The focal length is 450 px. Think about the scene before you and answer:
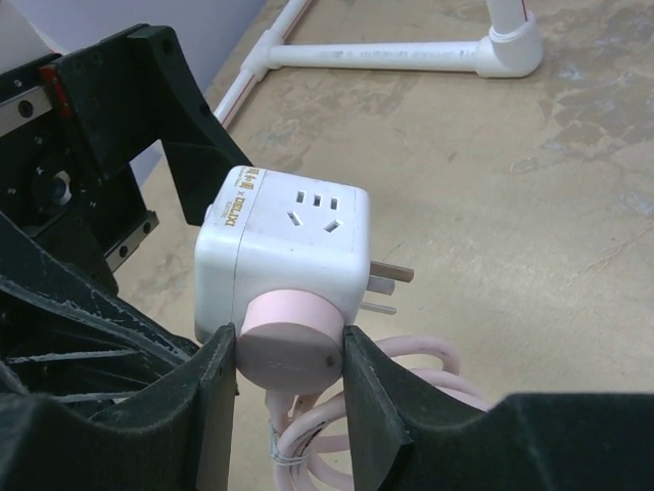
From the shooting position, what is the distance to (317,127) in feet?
1.661

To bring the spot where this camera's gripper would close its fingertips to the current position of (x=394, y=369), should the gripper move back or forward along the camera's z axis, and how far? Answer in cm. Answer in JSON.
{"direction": "back", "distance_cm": 4.6}

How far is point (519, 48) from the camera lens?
1.170 feet

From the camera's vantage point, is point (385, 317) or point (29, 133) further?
point (385, 317)

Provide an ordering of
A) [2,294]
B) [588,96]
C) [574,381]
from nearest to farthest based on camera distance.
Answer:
[2,294], [574,381], [588,96]

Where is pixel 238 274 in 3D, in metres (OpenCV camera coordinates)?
(-0.029, 0.009, 0.141)

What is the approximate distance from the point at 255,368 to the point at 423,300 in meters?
0.221

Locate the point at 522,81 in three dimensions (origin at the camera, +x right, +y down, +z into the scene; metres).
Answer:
(0.164, -0.138, 0.386)

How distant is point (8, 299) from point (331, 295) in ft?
0.353

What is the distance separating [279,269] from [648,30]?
370mm

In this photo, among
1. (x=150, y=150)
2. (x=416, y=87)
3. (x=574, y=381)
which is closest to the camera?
(x=574, y=381)

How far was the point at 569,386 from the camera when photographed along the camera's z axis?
267mm

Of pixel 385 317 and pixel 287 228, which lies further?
pixel 385 317

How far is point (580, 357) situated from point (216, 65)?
26.74 inches

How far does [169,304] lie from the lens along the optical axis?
1.647 ft

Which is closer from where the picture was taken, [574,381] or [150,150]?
[574,381]

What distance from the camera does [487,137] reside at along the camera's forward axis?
1.238ft

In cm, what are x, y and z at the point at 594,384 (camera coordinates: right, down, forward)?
(15.2, 7.9, 26.1)

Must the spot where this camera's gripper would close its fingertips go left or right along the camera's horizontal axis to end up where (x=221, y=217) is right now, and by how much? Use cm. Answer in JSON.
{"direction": "left", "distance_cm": 2.3}

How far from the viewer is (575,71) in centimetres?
36.4

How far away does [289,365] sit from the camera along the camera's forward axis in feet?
0.458

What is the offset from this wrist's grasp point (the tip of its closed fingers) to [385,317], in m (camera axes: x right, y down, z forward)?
(0.057, 0.028, 0.202)

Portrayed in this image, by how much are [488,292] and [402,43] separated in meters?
0.275

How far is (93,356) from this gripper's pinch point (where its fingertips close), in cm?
7.1

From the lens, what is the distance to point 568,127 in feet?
1.130

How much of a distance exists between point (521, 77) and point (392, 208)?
15.2 cm

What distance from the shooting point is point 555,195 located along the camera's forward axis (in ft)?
1.068
